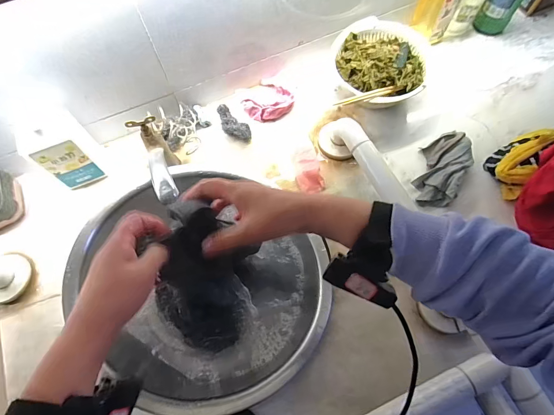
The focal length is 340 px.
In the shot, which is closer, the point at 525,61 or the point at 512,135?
the point at 512,135

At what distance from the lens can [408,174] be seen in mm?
607

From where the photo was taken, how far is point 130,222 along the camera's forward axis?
0.328 m

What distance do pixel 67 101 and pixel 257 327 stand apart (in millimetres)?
462

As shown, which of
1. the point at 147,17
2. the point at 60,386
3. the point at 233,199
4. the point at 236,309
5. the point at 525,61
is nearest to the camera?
the point at 60,386

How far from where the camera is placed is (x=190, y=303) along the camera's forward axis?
53.5cm

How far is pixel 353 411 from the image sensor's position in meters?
0.461

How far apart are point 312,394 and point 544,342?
1.035 ft

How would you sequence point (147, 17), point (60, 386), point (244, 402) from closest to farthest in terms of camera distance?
point (60, 386) < point (244, 402) < point (147, 17)

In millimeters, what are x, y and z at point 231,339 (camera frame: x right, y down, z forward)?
(-72, 206, 531)

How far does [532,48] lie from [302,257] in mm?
640

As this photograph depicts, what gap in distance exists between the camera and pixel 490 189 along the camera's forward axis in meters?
0.589

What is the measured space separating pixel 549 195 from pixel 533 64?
0.364m

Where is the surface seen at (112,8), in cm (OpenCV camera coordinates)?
(-21.5, -26.1, 44.2)

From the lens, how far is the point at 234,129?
59.2 cm

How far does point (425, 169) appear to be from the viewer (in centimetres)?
59.6

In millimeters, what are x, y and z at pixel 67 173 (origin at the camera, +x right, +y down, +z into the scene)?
(-344, -56, 552)

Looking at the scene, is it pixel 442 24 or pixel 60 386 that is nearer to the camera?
pixel 60 386

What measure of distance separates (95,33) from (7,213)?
1.060ft

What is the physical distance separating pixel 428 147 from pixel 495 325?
1.321ft

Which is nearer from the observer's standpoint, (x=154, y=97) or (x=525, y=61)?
(x=154, y=97)

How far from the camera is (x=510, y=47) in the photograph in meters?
0.719

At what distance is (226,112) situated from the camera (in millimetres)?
627
